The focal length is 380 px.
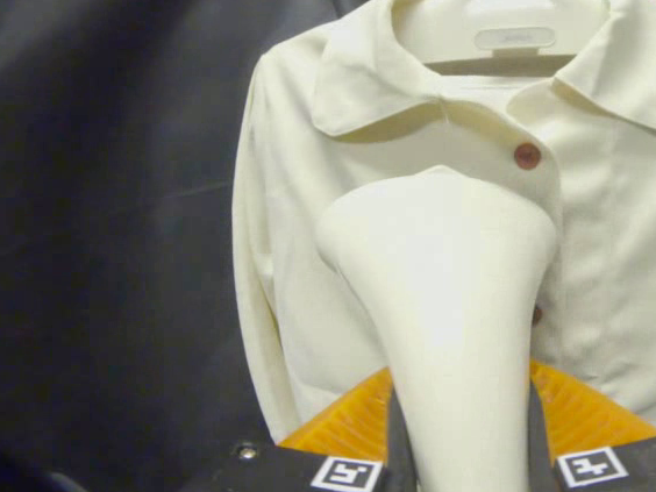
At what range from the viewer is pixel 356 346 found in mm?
245

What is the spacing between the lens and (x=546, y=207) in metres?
0.172

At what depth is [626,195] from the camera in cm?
15.2

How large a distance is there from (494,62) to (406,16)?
0.069 meters

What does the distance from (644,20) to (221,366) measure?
23.38 inches

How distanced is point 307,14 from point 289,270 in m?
0.524

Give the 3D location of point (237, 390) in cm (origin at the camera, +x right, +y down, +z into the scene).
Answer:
(-14.2, 22.5, 48.9)

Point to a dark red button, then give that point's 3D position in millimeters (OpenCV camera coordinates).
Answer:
(527, 155), at (100, -53, 169)

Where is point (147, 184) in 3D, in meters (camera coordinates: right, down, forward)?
(-0.239, -0.076, 0.443)

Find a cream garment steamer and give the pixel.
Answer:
(444, 293)

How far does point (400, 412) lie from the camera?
10.8 centimetres

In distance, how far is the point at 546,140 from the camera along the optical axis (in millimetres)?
161

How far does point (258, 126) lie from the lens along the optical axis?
25.9 cm

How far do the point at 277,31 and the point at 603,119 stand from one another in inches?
20.82

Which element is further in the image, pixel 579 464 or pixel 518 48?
pixel 518 48

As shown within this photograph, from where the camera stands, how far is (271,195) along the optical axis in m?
0.261

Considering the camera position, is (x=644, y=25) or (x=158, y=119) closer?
(x=644, y=25)

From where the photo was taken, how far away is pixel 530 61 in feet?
0.548

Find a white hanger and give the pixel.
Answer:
(499, 8)
